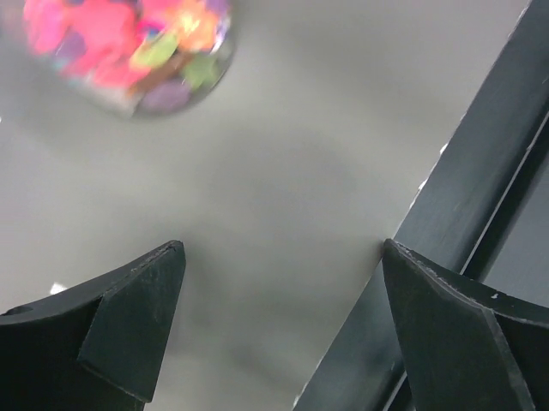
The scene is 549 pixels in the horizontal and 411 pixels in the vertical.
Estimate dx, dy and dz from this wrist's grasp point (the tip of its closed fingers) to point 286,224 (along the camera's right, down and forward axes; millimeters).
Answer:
(3, -11, -2)

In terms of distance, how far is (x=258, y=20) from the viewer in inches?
6.19

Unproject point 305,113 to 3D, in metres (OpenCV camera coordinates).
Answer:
(0.012, -0.042, 0.152)

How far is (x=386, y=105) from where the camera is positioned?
0.150 metres

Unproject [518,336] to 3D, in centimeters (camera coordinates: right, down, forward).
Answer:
(4.4, 2.4, 6.1)

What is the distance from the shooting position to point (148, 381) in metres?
0.111

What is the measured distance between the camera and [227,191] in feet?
0.492

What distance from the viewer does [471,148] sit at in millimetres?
150

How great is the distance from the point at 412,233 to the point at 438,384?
0.220 feet

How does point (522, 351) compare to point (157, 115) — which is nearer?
point (522, 351)

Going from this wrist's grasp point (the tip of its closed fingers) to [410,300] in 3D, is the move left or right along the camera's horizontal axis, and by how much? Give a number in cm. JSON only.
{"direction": "right", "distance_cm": 4.4}

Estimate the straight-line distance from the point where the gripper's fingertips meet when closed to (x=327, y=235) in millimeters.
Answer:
21

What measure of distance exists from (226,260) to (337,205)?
0.054 meters

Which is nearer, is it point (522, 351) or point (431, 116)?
point (522, 351)

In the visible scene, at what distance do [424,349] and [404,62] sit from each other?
0.122 meters

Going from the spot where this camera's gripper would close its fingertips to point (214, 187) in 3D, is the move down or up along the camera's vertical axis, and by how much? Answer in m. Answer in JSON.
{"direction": "up", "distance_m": 0.027}

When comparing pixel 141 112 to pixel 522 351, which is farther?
pixel 141 112

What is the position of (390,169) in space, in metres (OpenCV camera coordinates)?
(0.049, -0.016, 0.147)

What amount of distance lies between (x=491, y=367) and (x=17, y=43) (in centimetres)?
22.6

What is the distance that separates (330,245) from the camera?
0.145 m

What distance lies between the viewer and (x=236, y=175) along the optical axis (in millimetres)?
151

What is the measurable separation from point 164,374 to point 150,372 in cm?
3.5

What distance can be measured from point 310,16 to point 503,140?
106mm

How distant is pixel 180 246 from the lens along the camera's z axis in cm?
14.5

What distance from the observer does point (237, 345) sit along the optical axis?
14.3 centimetres
